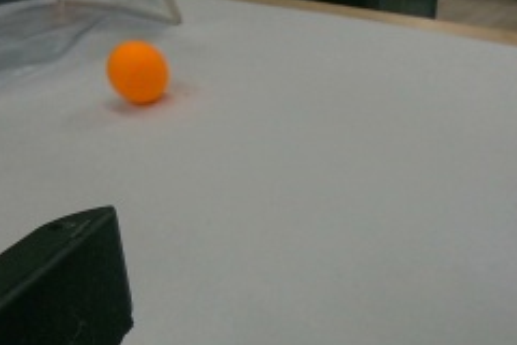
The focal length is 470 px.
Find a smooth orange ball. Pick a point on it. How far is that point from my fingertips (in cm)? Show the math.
Where the fingertips would meet: at (361, 257), depth ≈ 11.2 cm
Smooth orange ball: at (136, 63), depth ≈ 30.7 cm
Ahead = object depth - fingertip depth = 30.7 - 11.2 = 19.5 cm
Right of the fingertips ≈ -13.2 cm
Down from the fingertips ≈ -11.6 cm
Distance = √(ahead² + right² + down²) = √(19.5² + (-13.2)² + (-11.6)²) = 26.2 cm
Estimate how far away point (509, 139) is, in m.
0.265
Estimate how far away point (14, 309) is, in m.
0.059
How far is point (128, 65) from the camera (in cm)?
30.6
